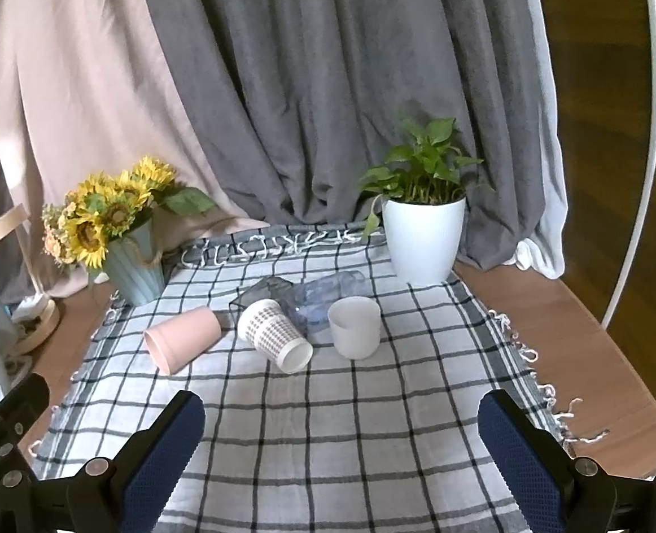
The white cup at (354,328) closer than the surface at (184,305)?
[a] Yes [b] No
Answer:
[a] Yes
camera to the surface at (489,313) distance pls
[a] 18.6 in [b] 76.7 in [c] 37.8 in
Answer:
[a] 18.6 in
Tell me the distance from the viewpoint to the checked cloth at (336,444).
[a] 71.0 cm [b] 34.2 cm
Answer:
[b] 34.2 cm
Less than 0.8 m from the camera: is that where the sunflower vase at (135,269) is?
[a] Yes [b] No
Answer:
[a] Yes
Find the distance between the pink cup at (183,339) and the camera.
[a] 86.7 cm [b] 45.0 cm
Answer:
[b] 45.0 cm
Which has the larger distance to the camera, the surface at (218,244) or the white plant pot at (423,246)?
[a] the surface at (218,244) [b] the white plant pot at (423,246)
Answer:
[a] the surface at (218,244)
